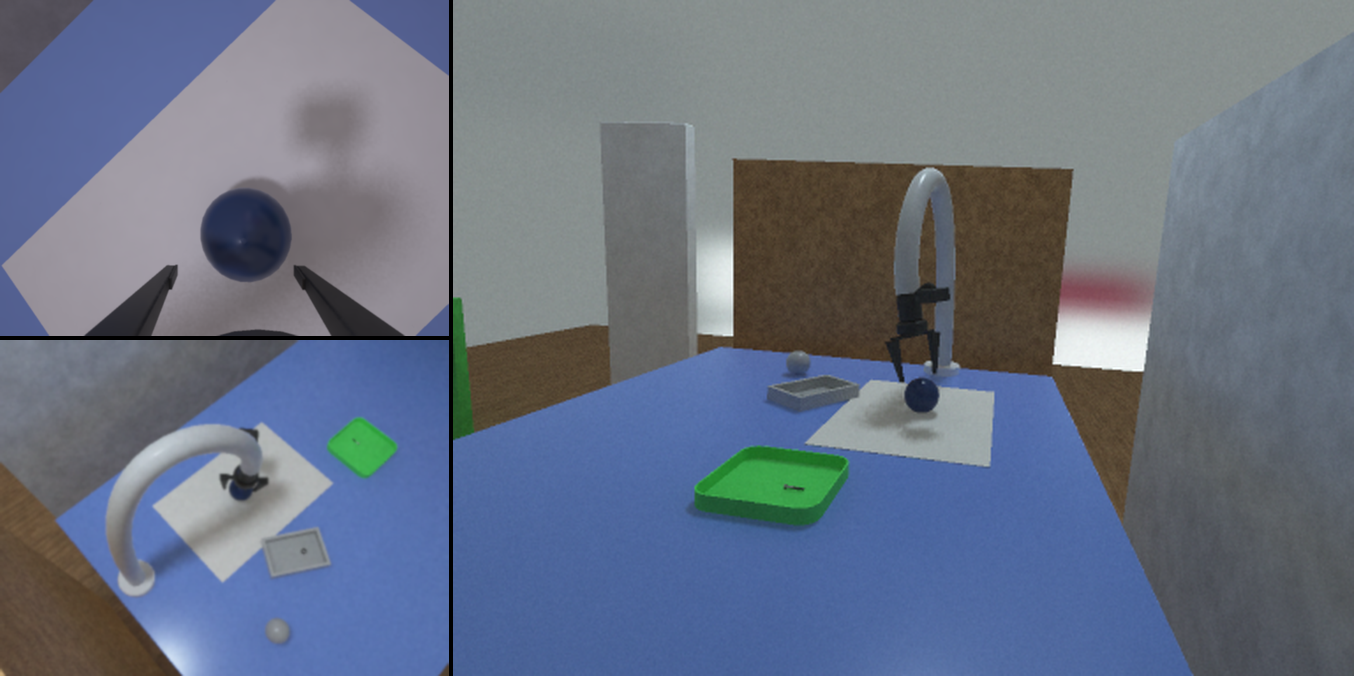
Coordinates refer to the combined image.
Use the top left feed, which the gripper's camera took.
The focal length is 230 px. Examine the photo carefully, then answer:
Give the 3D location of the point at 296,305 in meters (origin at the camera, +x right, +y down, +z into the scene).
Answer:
(0.060, 0.115, 0.194)

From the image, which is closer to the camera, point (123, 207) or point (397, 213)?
point (397, 213)

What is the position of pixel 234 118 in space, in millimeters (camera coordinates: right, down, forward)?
(10, -47, 219)

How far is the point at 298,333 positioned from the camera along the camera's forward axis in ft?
0.627

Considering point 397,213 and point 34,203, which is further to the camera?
point 34,203

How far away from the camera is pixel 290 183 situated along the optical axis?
20.6 centimetres

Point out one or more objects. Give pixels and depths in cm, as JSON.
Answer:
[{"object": "ball", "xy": [245, 235], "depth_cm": 14.1}]

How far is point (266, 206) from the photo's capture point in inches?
5.99

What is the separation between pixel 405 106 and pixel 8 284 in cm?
40.5

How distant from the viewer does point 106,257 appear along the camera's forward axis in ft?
0.713

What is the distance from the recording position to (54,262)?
222 millimetres

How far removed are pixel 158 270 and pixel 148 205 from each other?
5.9 cm

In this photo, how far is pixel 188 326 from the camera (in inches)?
7.94

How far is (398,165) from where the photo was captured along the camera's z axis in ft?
0.648

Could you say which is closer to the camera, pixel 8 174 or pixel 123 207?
pixel 123 207

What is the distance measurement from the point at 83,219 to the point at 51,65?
0.171 metres

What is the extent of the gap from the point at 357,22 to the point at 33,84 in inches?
13.17

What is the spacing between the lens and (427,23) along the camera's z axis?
21.1cm
